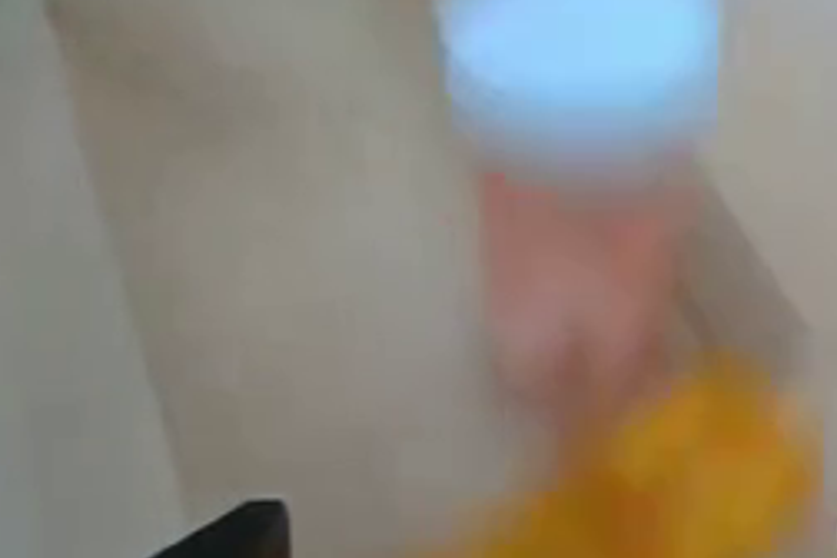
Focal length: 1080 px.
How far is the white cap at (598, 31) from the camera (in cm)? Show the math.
Physical size ~ 2.6 cm
Edges: (440, 31), (722, 31)
Apparent size = 722 - 440 = 282 px
Depth = focal length * physical size / apparent size = 1080 * 2.6 / 282 = 10.0 cm
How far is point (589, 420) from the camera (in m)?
0.14
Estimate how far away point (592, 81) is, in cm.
9.5
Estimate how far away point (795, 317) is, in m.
0.15
